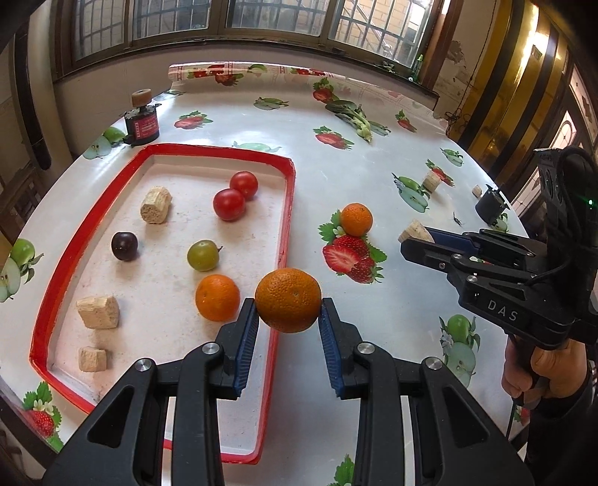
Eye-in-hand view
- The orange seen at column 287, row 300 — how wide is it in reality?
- 33 millimeters
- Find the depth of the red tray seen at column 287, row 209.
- 221 millimeters
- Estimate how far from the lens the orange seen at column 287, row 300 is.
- 106 millimeters
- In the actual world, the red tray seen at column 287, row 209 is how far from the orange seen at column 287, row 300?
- 130 millimeters
